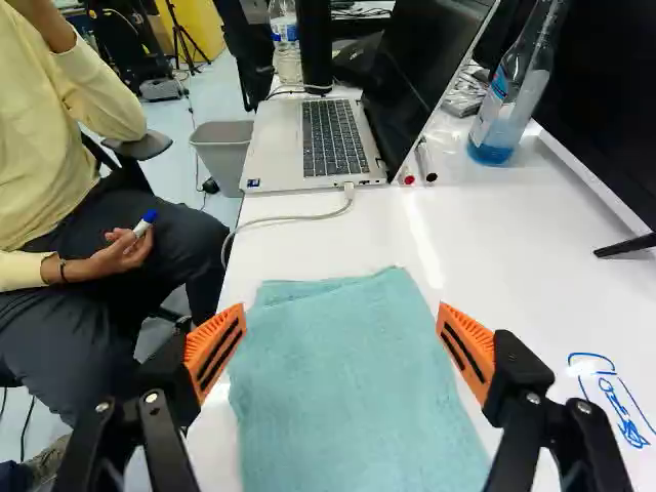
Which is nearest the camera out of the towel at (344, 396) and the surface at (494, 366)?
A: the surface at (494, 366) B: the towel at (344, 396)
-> A
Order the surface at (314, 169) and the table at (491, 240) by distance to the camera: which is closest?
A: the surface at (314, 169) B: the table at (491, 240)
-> B
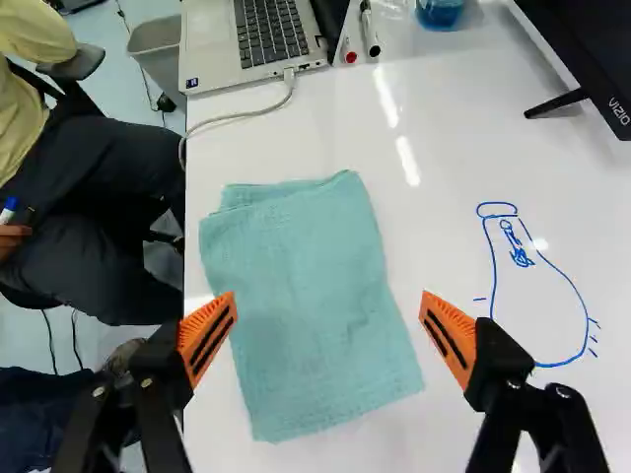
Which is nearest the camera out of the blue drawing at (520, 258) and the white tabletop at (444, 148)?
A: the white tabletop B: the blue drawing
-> B
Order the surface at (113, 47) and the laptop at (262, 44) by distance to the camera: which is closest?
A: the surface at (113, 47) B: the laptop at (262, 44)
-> B
